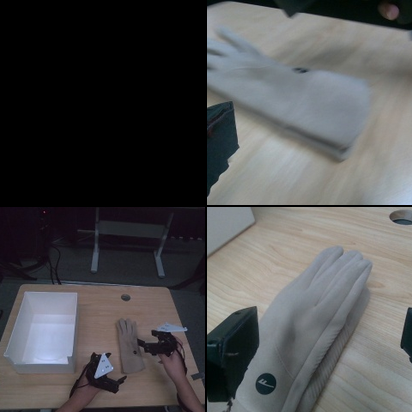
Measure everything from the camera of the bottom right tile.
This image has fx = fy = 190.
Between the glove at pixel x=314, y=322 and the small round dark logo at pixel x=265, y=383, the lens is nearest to the small round dark logo.
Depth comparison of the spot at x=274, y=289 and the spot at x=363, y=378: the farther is the spot at x=274, y=289.
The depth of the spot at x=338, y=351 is 6.9 inches.
